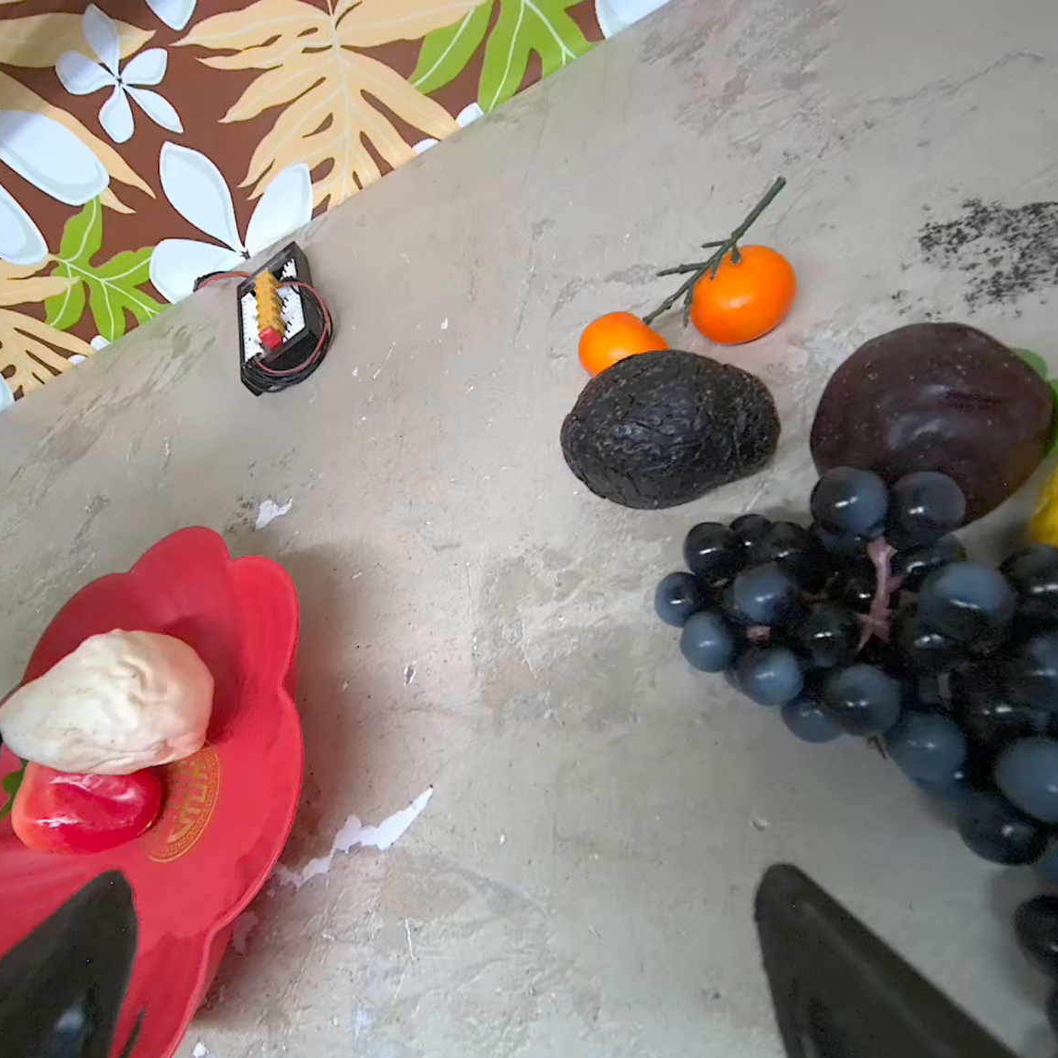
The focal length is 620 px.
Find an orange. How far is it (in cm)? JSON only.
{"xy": [745, 294], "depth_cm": 27.0}
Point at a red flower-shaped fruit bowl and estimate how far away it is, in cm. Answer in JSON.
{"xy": [197, 867], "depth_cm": 30.5}
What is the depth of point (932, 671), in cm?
16.5
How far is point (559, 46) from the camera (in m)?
0.514
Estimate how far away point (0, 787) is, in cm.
35.6
